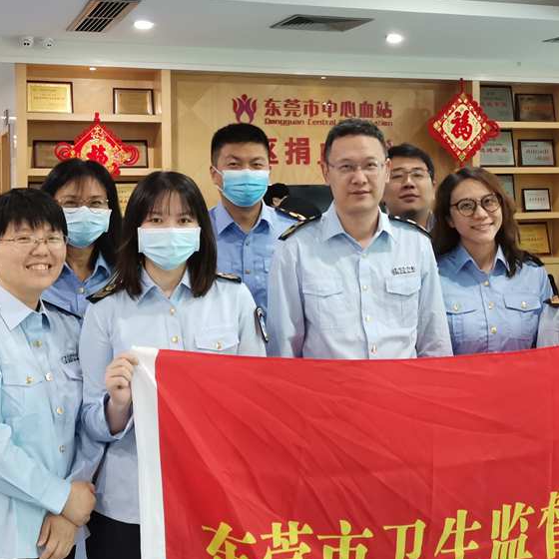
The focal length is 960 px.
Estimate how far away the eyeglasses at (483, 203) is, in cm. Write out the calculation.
Edge pixels: (454, 208), (499, 202)
True size ≈ 12.7 cm
Size in the image = √((499 − 454)² + (208 − 202)²) = 45 px
Depth = focal length × true size / size in the image = 960 × 12.7 / 45 = 270.9 cm
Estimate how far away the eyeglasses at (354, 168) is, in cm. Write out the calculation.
Edge pixels: (328, 167), (386, 167)
True size ≈ 14.6 cm
Size in the image = 386 − 328 = 58 px
Depth = focal length × true size / size in the image = 960 × 14.6 / 58 = 241.7 cm
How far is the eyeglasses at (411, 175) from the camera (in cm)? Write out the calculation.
Edge pixels: (388, 176), (434, 174)
True size ≈ 14.0 cm
Size in the image = √((434 − 388)² + (176 − 174)²) = 46 px
Depth = focal length × true size / size in the image = 960 × 14.0 / 46 = 292.2 cm
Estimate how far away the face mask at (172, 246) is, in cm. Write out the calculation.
Edge pixels: (137, 246), (199, 246)
True size ≈ 13.6 cm
Size in the image = 199 − 137 = 62 px
Depth = focal length × true size / size in the image = 960 × 13.6 / 62 = 210.6 cm
